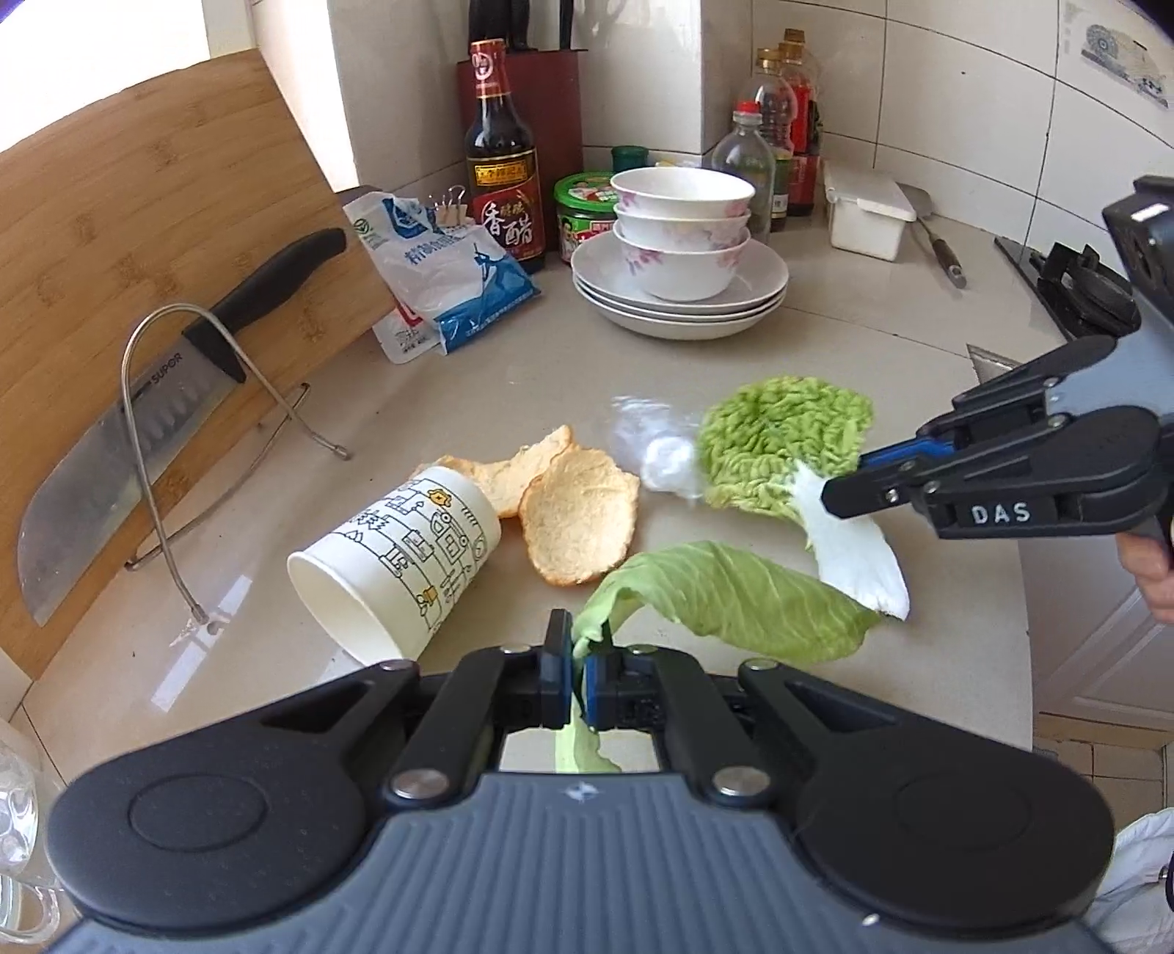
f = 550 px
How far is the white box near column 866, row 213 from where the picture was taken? 20 inches
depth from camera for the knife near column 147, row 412 9 inches
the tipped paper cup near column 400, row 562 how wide 2 inches
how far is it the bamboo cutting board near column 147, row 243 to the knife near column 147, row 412 4 inches
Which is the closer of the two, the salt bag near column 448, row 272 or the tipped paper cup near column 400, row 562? the tipped paper cup
